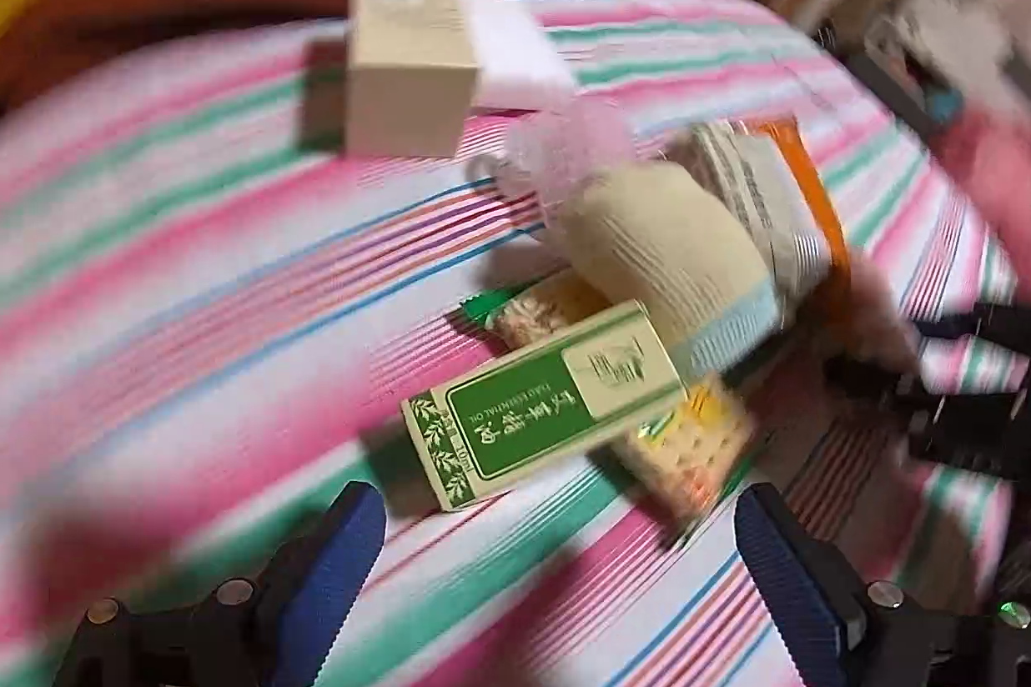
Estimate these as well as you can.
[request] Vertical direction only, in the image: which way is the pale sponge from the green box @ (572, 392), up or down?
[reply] up
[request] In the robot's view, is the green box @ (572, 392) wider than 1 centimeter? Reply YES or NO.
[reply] YES
